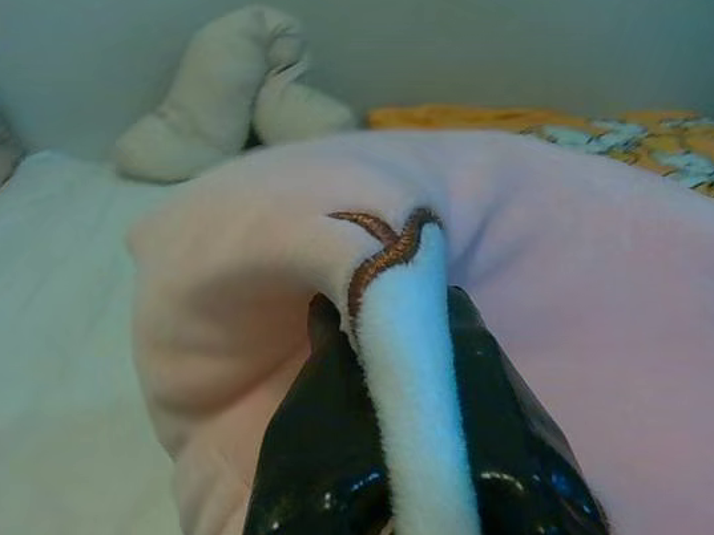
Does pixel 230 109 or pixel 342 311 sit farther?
pixel 230 109

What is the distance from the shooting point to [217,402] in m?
0.134

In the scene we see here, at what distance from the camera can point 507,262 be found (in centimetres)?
12.4

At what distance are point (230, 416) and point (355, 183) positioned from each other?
7.1 centimetres

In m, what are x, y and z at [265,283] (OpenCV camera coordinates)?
(-0.016, 0.003, 0.097)

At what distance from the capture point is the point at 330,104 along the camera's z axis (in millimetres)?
951

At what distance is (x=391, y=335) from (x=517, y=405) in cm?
1.6

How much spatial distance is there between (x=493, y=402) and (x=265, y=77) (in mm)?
966

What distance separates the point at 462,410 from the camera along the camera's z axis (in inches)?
2.39

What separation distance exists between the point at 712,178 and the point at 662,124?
24.3cm

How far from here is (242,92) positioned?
0.938 meters

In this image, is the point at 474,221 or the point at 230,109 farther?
the point at 230,109

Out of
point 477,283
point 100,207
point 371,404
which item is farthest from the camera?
point 100,207

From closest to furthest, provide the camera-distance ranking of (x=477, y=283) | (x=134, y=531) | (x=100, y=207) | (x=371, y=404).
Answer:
(x=371, y=404) < (x=477, y=283) < (x=134, y=531) < (x=100, y=207)

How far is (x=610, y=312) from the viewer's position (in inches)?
4.76

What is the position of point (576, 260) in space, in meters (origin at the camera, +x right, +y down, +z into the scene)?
(0.051, -0.001, 0.125)

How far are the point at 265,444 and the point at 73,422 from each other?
49.3 cm

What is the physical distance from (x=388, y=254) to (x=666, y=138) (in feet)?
3.471

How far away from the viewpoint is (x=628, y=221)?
129mm

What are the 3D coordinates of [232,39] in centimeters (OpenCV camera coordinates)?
(-21.8, -40.0, 92.9)

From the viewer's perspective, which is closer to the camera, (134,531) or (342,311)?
(342,311)

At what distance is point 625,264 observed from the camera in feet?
0.406

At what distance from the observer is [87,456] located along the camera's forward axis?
1.463 feet
